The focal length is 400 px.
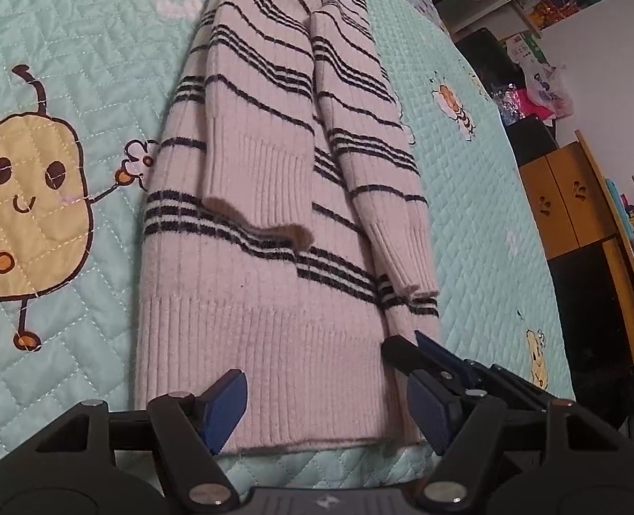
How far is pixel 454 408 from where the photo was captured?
0.10 m

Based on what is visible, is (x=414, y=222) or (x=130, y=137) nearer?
(x=130, y=137)

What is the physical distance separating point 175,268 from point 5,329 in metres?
0.07

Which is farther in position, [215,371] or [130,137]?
[130,137]

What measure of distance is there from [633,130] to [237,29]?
2.20 meters

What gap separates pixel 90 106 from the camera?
0.17 metres

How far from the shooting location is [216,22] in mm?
219

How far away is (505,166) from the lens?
75.1 centimetres

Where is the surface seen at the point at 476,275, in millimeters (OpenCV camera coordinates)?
(184, 19, 436)

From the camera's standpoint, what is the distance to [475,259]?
0.45 metres

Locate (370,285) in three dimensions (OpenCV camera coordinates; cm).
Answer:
(3.4, 1.8, 25.7)

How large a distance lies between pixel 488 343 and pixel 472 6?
2733 millimetres

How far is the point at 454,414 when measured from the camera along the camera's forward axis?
0.10 meters

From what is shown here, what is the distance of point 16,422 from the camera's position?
102 mm

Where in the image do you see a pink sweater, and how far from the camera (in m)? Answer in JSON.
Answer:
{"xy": [274, 249], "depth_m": 0.201}

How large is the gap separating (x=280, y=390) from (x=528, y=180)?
154.1 cm

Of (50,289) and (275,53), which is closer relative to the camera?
(50,289)

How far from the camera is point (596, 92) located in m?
1.71

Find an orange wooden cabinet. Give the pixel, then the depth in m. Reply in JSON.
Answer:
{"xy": [569, 201], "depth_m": 1.256}
